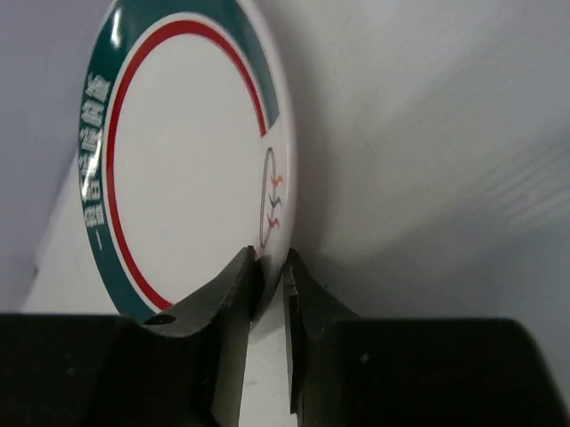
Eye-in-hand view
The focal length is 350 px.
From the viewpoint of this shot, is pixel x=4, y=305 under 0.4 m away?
No
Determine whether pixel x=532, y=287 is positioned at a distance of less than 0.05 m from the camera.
No
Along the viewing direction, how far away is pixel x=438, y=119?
0.111 m
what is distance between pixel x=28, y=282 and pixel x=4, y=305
0.183 m
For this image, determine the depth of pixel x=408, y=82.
0.116 m
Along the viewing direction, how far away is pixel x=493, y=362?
0.031 m
